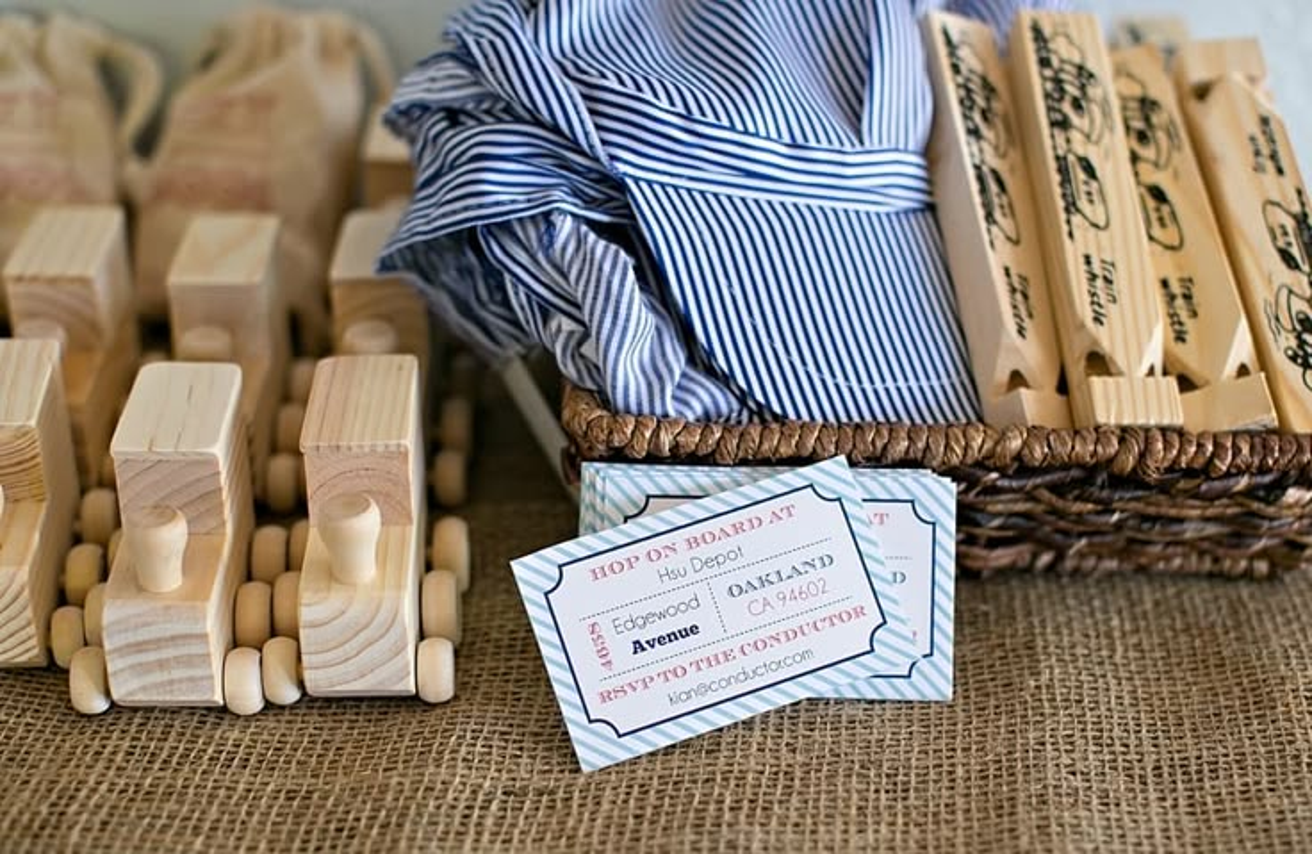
### The ticket-shaped card at column 708, row 612 length? Tell me briefly.
Approximately 9.3 centimeters.

### Of the wooden toy wheel at column 451, row 548 and the muslin favor bag at column 262, row 147, which one is farther from the camera? Tell me briefly.
It would be the muslin favor bag.

### Can the hand, opened 1 centimeter, get around the wooden block at column 992, row 227? (yes/no)
No.

### longest dimension the wooden block at column 992, row 227
Tell me briefly.
About 11.9 centimeters.

